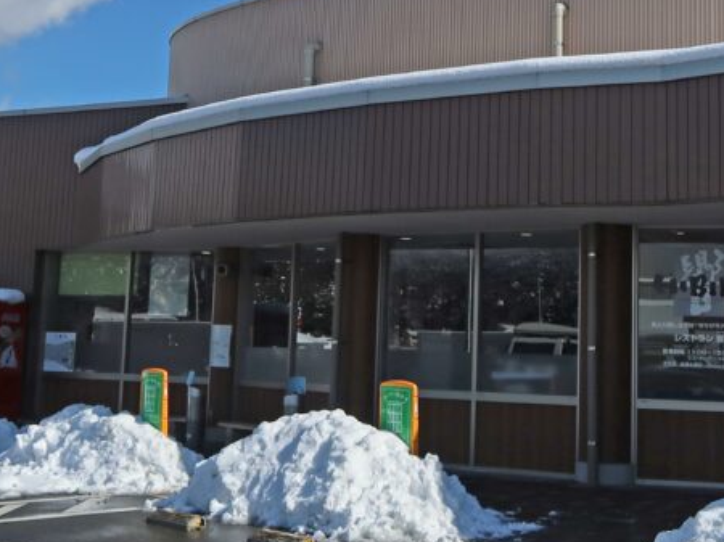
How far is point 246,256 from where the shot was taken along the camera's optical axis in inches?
708

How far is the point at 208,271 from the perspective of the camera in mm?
19204

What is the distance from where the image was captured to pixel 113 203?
17.7 m

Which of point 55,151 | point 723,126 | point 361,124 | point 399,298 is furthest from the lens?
point 55,151

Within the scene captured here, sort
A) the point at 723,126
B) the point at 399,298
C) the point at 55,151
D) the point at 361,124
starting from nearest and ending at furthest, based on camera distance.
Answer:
the point at 723,126 < the point at 361,124 < the point at 399,298 < the point at 55,151

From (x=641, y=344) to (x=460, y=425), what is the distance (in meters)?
2.50

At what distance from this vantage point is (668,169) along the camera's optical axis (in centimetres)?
1156

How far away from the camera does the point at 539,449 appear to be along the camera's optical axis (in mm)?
14601

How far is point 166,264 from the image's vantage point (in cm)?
1986

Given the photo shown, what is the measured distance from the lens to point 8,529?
11.4m

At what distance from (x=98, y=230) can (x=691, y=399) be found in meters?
9.17

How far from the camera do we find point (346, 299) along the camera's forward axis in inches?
623

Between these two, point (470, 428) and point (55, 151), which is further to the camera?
point (55, 151)

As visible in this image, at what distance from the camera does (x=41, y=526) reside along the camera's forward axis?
11.5 m

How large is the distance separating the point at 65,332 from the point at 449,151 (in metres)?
10.6

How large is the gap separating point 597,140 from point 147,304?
10.1m

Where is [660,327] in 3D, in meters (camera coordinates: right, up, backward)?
(3.34, -0.63, -13.93)

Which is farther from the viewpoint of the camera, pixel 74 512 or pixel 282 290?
pixel 282 290

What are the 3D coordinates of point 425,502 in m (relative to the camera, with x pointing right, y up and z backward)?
(0.56, -2.01, -11.16)

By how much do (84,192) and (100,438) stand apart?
6789 millimetres

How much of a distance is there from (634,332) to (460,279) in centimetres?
238

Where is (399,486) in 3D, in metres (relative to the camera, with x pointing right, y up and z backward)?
(0.34, -1.88, -11.26)

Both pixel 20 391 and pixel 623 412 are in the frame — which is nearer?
pixel 623 412
